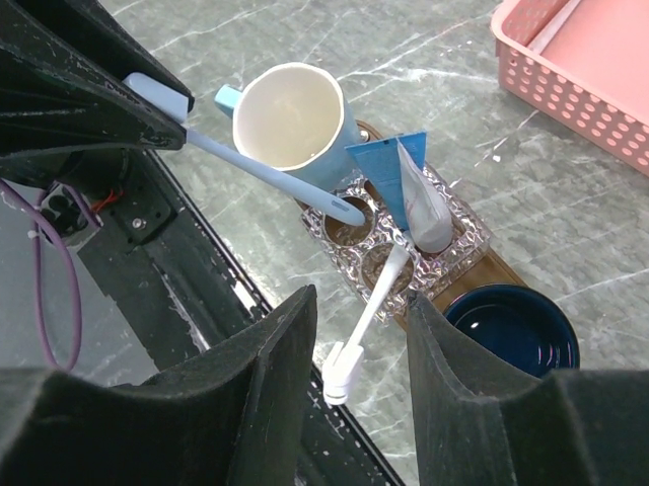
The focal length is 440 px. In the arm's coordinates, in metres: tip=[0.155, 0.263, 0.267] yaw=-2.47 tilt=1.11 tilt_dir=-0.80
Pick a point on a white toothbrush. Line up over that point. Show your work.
White toothbrush: pixel (342, 365)
Spot straight below the gripper: (432, 326)
Offset right in the image ≈ -0.030 m
Offset up in the image ≈ -0.026 m
Image right, in the arm's axes = (cos(yaw), sin(yaw)) = (cos(-2.47), sin(-2.47)) = (-0.783, -0.622)
Image up, in the arm's axes = (-sin(yaw), cos(yaw)) = (0.622, -0.783)
Move = offset right × image right + offset up × image up = -0.030 × (-0.783, -0.622) + (-0.026) × (0.622, -0.783) = (0.007, 0.039) m
Target = tip + move = (0.155, 0.263) + (0.007, 0.039) = (0.162, 0.302) m
Distance to move = √(0.007² + 0.039²) = 0.040 m
Lined up before moving (within 0.02 m)? 0.040 ≥ 0.02, so no
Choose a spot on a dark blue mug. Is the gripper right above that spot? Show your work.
Dark blue mug: pixel (506, 316)
Spot straight below the gripper: (432, 326)
Offset right in the image ≈ 0.063 m
Offset up in the image ≈ 0.005 m
Image right, in the arm's axes = (cos(yaw), sin(yaw)) = (cos(-2.47), sin(-2.47)) = (-0.783, -0.622)
Image up, in the arm's axes = (-sin(yaw), cos(yaw)) = (0.622, -0.783)
Move = offset right × image right + offset up × image up = 0.063 × (-0.783, -0.622) + 0.005 × (0.622, -0.783) = (-0.046, -0.043) m
Target = tip + move = (0.155, 0.263) + (-0.046, -0.043) = (0.109, 0.220) m
Distance to move = √((-0.046)² + (-0.043)²) = 0.063 m
Lined up (within 0.02 m)? 0.063 ≥ 0.02, so no
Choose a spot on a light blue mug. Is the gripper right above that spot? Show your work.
Light blue mug: pixel (291, 115)
Spot straight below the gripper: (432, 326)
Offset right in the image ≈ -0.096 m
Offset up in the image ≈ 0.162 m
Image right, in the arm's axes = (cos(yaw), sin(yaw)) = (cos(-2.47), sin(-2.47)) = (-0.783, -0.622)
Image up, in the arm's axes = (-sin(yaw), cos(yaw)) = (0.622, -0.783)
Move = offset right × image right + offset up × image up = -0.096 × (-0.783, -0.622) + 0.162 × (0.622, -0.783) = (0.176, -0.067) m
Target = tip + move = (0.155, 0.263) + (0.176, -0.067) = (0.331, 0.196) m
Distance to move = √(0.176² + (-0.067)²) = 0.188 m
Lined up (within 0.02 m)? 0.188 ≥ 0.02, so no
